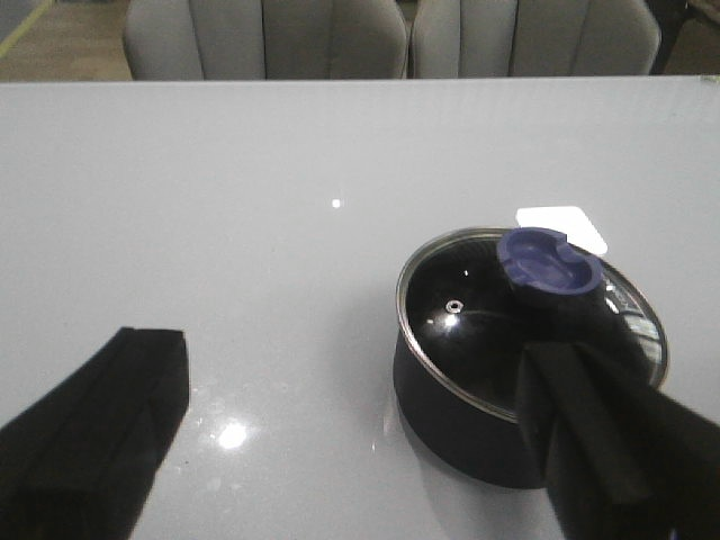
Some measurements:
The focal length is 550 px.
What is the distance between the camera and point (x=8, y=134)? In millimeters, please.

653 mm.

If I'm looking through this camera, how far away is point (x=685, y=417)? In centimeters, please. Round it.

8 cm.

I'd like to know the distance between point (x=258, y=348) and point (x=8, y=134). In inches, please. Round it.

18 in.

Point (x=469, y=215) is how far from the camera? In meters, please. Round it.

0.59 m.

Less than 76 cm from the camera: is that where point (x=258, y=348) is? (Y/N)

Y.

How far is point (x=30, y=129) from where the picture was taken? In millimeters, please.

664 mm.

